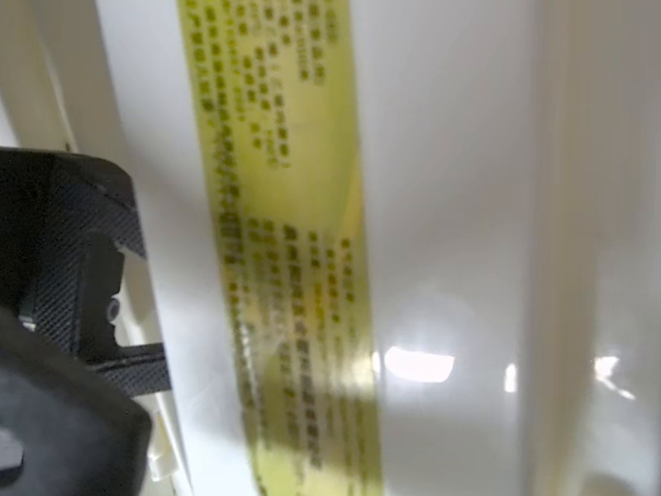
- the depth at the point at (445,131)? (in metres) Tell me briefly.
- The camera is separated from the point at (445,131) by 0.067 metres.
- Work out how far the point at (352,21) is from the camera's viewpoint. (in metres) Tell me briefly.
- In this image, the depth of the point at (352,21) is roughly 0.069 metres.
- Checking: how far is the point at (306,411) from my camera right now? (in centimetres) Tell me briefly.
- From the viewpoint of this photo, the point at (306,411) is 9.8 centimetres away.
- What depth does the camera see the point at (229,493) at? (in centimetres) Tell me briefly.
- The distance from the camera to the point at (229,493) is 12.0 centimetres.
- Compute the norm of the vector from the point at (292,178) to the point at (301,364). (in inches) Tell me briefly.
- distance from the point at (292,178) to the point at (301,364) is roughly 1.2 inches
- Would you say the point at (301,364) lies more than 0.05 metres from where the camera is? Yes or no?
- yes
